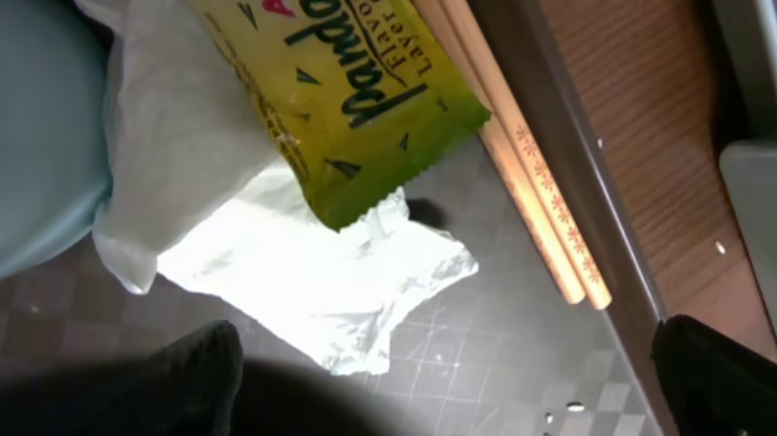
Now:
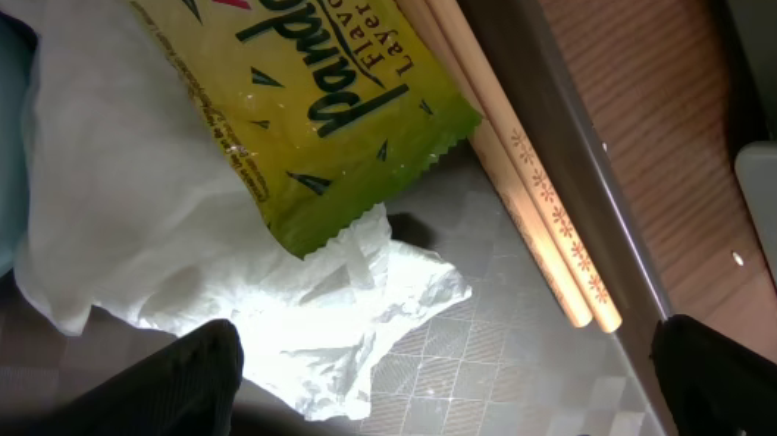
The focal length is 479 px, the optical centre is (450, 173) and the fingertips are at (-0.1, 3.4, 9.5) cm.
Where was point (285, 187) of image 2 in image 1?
[323, 171]
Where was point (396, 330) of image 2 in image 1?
[411, 300]
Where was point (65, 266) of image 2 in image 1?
[136, 235]
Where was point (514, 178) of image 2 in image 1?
[518, 168]
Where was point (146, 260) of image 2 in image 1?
[203, 231]
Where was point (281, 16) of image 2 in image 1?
[320, 23]
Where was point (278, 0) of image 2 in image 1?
[318, 9]
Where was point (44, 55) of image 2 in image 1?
[127, 55]
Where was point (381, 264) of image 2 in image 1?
[400, 240]
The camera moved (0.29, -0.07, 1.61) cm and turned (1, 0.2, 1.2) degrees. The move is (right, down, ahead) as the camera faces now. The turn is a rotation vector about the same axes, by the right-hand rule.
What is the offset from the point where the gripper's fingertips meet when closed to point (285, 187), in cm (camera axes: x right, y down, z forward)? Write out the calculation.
In image 1: (323, 171)
Lens distortion: small
With the camera's turn undone = (323, 171) rotated by (-1, -0.2, -1.2) degrees = (321, 182)
Disparity in x = 321 - 285 = 36 px
Pixels from centre = 321 - 450 = -129 px
Depth = (focal length × move right - pixels from centre × move ahead) / disparity = (479 × 0.29 - (-129) × 1.61) / 36 = (138.91 - (-207.69)) / 36 = 346.6 / 36 = 9.6 cm
Right of the camera = (x - centre x) × depth / focal length = (285 - 450) × 9.6 / 479 = -3.3 cm
Down from the camera = (y - centre y) × depth / focal length = (187 - 173) × 9.6 / 479 = 0.3 cm
From the fingertips = (right, down, depth) - fingertips = (-3.3, 0.3, 9.6) - (-0.1, 3.4, 9.5) = (-3.2, -3.1, 0.1) cm
Would closing now pinch that exact spot? no
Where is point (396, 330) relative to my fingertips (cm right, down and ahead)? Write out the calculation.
In image 1: (411, 300)
Lens distortion: small
With the camera's turn undone = (411, 300) rotated by (-1, -0.2, -1.2) degrees = (412, 310)
Disparity in y = 310 - 330 = -20 px
Pixels from centre = 310 - 173 = 137 px
Depth = (focal length × move down - pixels from centre × move ahead) / disparity = (479 × (-0.07) - 137 × 1.61) / (-20) = (-33.53 - 220.57) / (-20) = -254.1 / (-20) = 12.7 cm
Right of the camera = (x - centre x) × depth / focal length = (396 - 450) × 12.7 / 479 = -1.4 cm
Down from the camera = (y - centre y) × depth / focal length = (330 - 173) × 12.7 / 479 = 4.2 cm
From the fingertips = (right, down, depth) - fingertips = (-1.4, 4.2, 12.7) - (-0.1, 3.4, 9.5) = (-1.3, 0.8, 3.2) cm
Would closing now pinch that exact spot? no
